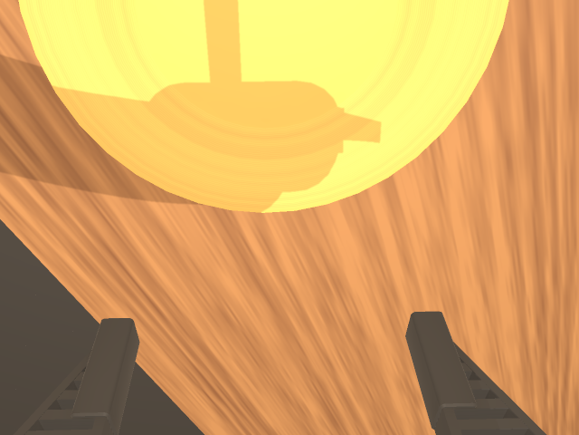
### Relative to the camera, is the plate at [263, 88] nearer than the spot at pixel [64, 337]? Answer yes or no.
Yes.

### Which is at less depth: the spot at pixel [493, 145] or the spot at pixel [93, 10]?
Of the spot at pixel [93, 10] and the spot at pixel [493, 145], the one nearer the lens is the spot at pixel [93, 10].

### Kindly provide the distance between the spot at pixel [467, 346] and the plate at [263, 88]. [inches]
distance from the spot at pixel [467, 346] to the plate at [263, 88] is roughly 11.1 inches

